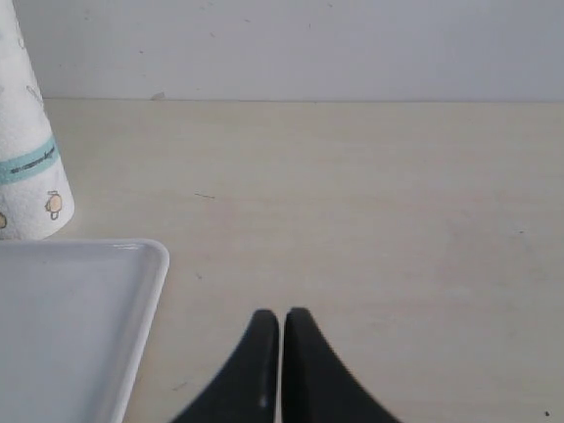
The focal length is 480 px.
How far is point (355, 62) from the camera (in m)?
0.618
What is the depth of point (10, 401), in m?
0.297
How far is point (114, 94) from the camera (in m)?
0.671
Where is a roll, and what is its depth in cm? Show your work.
Pixel: (23, 195)
Endpoints: (23, 42), (23, 238)
Apparent size = 238 - 42 = 196 px
Actual size ~ 15.9 cm
Distance = focal length * actual size / apparent size = 480 * 15.9 / 196 = 38.9 cm
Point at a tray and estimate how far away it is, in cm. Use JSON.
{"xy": [64, 308], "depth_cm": 35.6}
